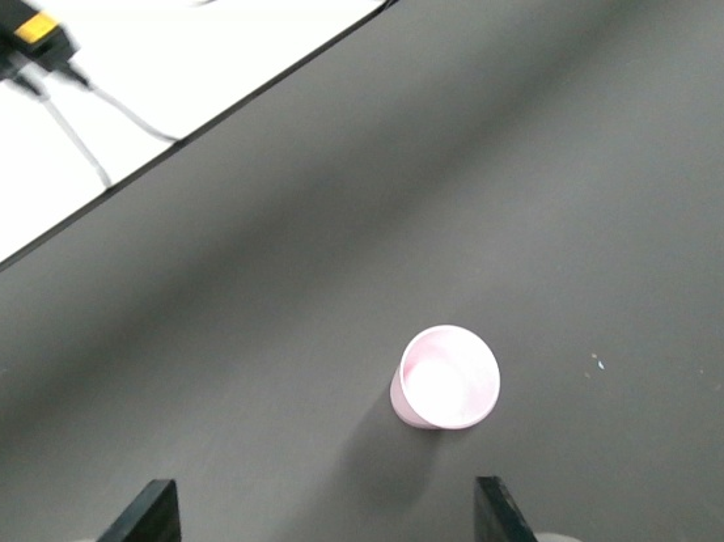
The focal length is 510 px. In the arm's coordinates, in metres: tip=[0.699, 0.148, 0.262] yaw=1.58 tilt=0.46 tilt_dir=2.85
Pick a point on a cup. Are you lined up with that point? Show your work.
Cup: at (448, 380)
Spot straight below the gripper: (303, 506)
Error right in the picture ≈ 0.120 m
Error up in the picture ≈ 0.100 m
Picture right, in the arm's axes = (cos(yaw), sin(yaw)) = (cos(1.58), sin(1.58)) = (-0.009, 1.000)
Picture up, in the arm's axes = (-sin(yaw), cos(yaw)) = (-1.000, -0.009)
Move = error right × picture right + error up × picture up = 0.120 × (-0.009, 1.000) + 0.100 × (-1.000, -0.009) = (-0.101, 0.119) m
Target = tip + move = (0.699, 0.148) + (-0.101, 0.119) = (0.598, 0.267) m
Length of the move = √((-0.101)² + 0.119²) = 0.156 m
Lined up (within 0.02 m)? 0.156 ≥ 0.02, so no
